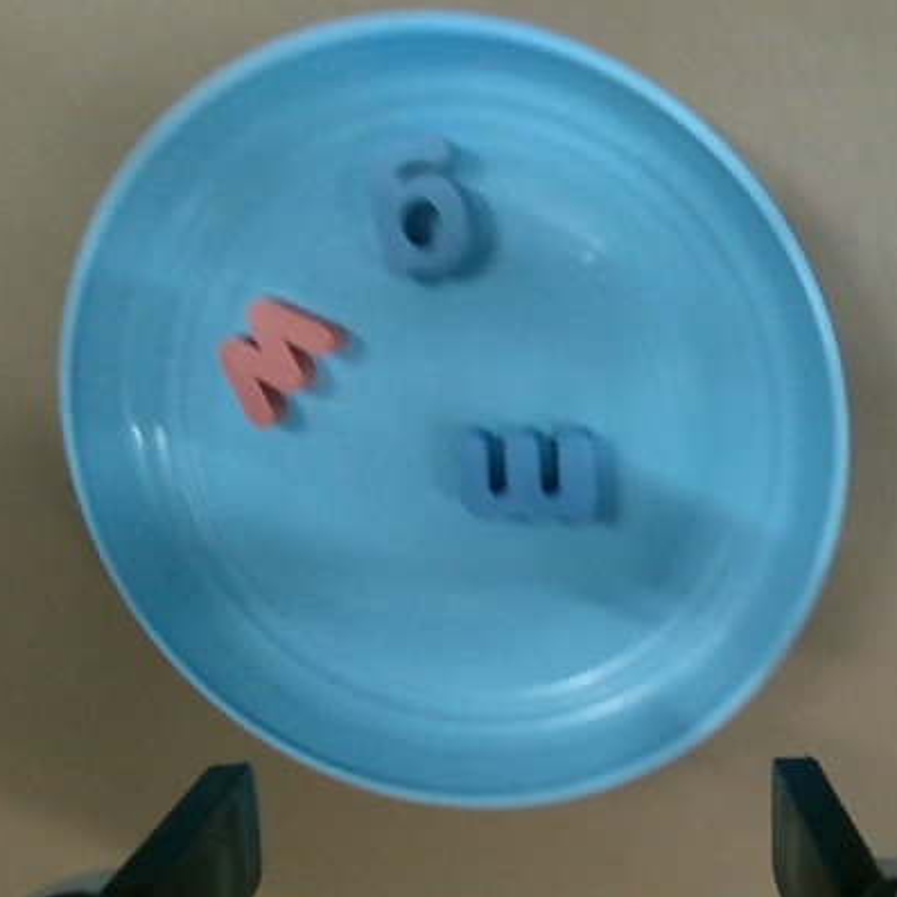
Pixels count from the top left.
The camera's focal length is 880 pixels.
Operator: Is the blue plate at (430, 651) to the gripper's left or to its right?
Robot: left
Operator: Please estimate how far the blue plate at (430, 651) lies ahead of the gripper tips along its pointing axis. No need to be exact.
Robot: approximately 84 mm
